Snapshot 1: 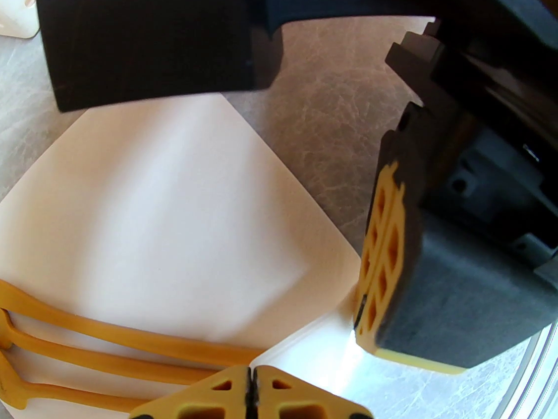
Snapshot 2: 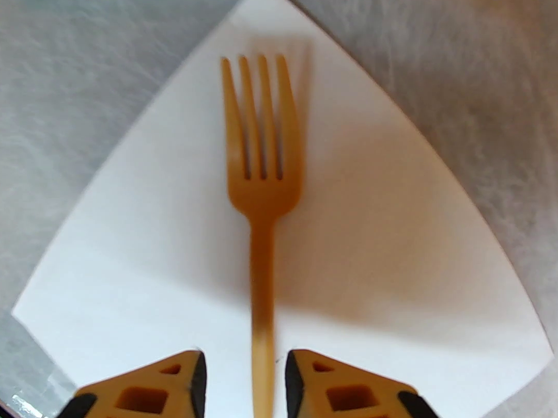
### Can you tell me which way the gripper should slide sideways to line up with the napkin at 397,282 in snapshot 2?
Right.

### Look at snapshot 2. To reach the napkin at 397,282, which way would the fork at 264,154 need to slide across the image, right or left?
Right.

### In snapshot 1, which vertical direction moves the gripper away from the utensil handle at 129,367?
Up.

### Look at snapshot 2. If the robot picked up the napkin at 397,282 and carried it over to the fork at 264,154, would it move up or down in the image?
Up.

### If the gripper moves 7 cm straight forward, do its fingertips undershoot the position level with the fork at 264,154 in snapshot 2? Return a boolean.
False

